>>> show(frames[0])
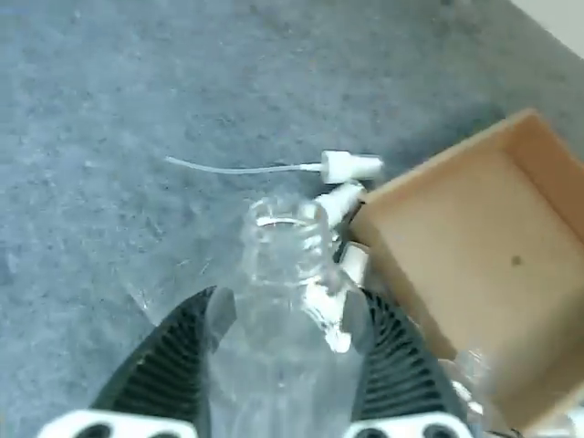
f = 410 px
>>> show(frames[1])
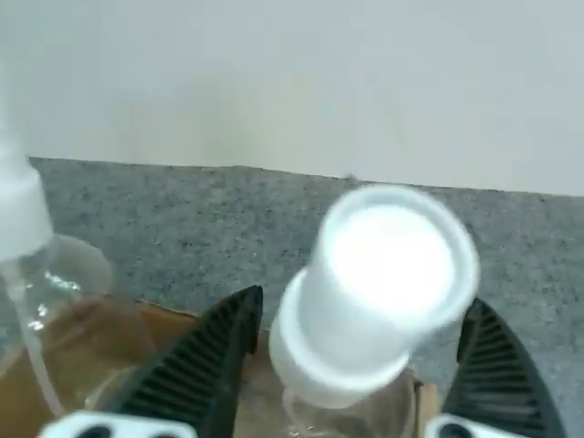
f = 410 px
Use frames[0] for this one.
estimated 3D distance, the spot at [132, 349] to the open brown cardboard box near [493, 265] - 24 centimetres
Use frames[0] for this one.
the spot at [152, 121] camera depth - 29 centimetres
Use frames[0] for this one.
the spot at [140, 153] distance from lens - 28 centimetres
